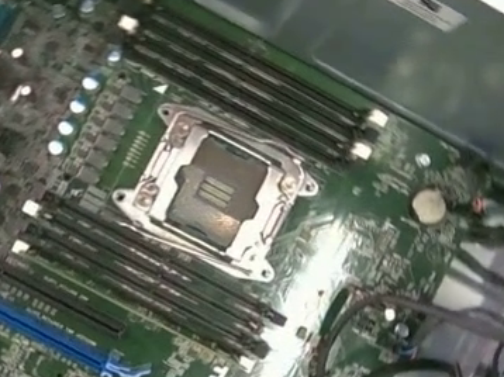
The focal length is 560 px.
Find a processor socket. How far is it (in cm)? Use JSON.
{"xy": [217, 190], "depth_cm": 31.9}
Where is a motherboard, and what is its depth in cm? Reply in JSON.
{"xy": [158, 194], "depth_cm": 31.4}
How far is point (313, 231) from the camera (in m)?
0.32
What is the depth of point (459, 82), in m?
0.26
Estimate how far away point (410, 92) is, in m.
0.29
